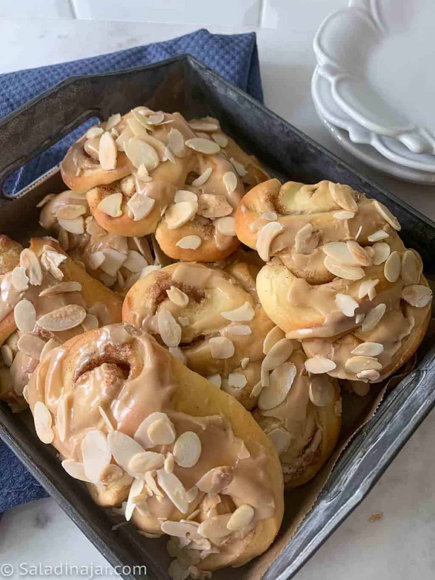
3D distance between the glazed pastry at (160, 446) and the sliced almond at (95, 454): 3 centimetres
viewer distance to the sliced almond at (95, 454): 33 centimetres
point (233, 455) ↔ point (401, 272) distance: 11 centimetres
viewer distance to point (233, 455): 34 centimetres
